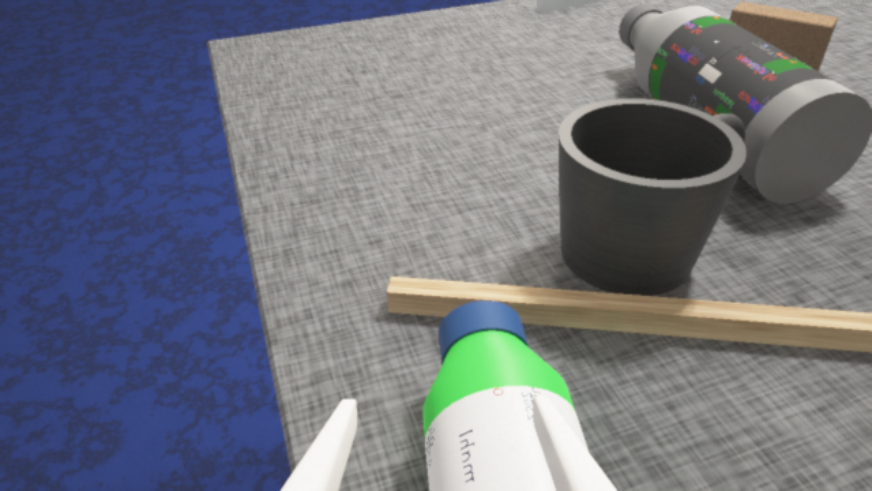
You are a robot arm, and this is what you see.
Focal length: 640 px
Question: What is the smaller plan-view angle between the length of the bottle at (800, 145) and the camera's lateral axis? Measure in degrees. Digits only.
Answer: 77

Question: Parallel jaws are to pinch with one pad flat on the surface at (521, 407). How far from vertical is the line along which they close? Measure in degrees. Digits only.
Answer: 7

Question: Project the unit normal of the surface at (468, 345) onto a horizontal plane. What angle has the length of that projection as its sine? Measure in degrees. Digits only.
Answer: 35

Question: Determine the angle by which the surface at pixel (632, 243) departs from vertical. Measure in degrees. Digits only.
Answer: 7

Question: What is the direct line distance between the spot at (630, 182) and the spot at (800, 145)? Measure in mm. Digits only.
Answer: 124

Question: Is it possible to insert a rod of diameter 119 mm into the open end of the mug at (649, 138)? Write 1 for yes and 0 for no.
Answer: 0

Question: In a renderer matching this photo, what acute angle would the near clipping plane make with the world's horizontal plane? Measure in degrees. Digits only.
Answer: 52

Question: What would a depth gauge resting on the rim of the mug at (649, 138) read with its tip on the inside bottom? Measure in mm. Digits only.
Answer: 52

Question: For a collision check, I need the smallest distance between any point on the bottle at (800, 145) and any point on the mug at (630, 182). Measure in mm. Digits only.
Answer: 5

